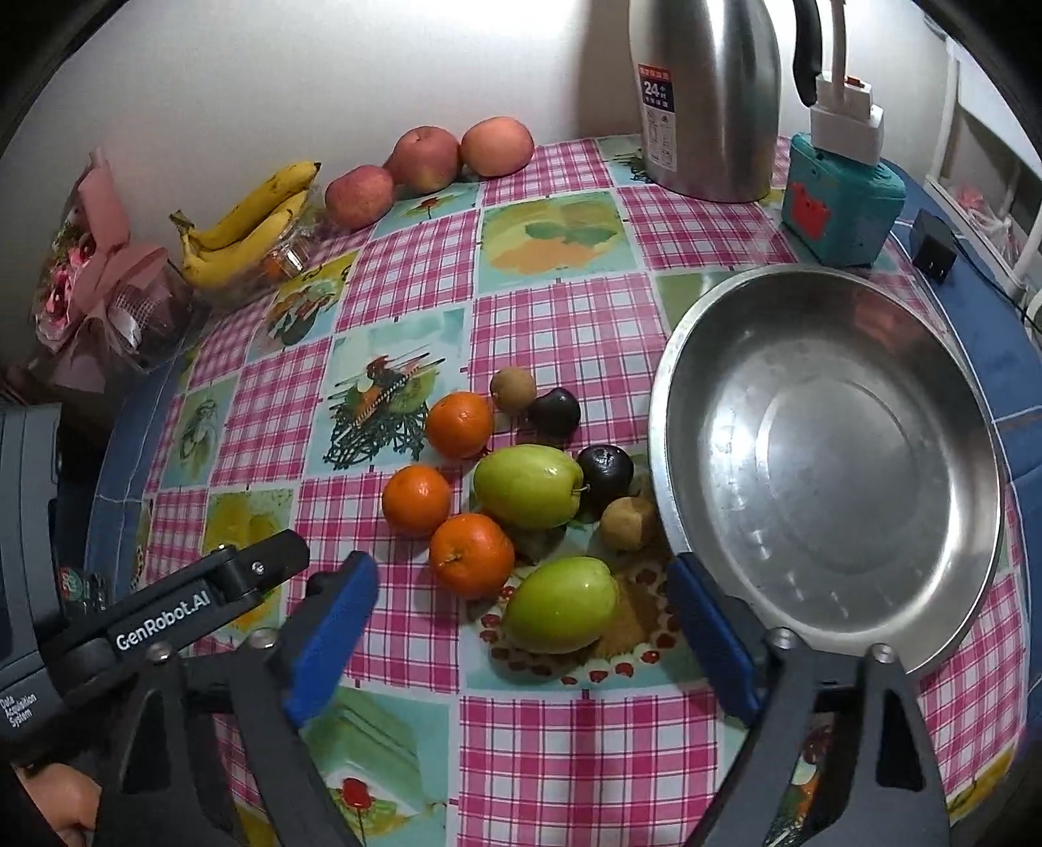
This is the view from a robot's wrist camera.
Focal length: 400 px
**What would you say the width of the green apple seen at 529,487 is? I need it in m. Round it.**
0.05 metres.

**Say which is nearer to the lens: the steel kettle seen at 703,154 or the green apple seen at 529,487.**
The green apple.

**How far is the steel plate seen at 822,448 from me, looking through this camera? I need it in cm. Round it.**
17 centimetres.

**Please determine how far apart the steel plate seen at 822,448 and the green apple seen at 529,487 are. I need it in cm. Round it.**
16 centimetres.

